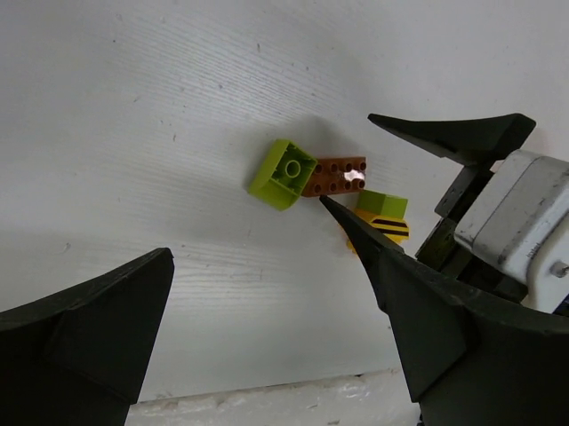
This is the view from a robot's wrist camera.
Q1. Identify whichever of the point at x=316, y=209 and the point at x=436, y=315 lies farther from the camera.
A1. the point at x=316, y=209

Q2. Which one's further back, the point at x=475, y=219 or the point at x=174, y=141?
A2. the point at x=174, y=141

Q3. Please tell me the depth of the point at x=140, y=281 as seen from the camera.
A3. approximately 12.1 cm

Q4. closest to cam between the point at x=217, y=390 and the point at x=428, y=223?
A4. the point at x=217, y=390

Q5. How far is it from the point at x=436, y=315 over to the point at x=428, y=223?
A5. approximately 32.7 cm

